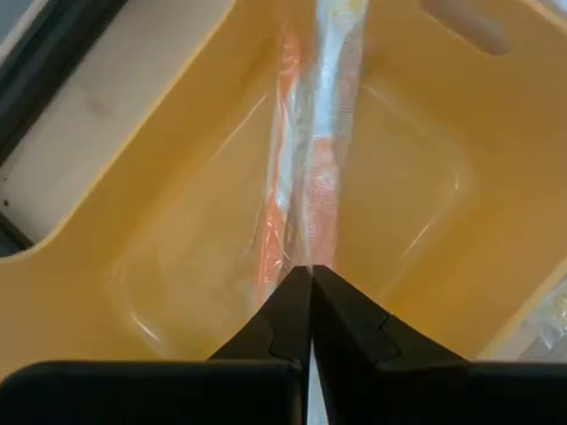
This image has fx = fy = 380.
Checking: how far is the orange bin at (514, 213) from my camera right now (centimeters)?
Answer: I'd say 14.9 cm.
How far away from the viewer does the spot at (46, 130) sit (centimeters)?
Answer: That's 20.8 cm.
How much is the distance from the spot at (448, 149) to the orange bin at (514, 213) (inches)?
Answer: 1.8 in or so.
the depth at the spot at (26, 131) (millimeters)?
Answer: About 207 mm from the camera.
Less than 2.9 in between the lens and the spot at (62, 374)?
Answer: Yes.
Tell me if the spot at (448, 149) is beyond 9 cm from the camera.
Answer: Yes.
